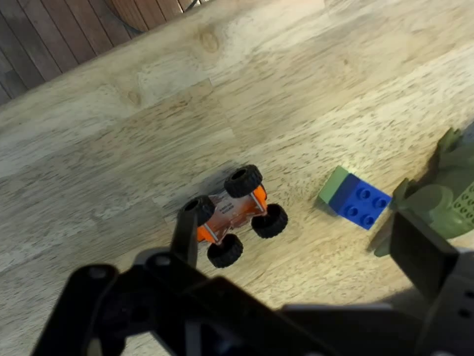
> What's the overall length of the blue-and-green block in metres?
0.049 m
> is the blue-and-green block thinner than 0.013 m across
no
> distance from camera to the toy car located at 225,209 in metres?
0.267 m
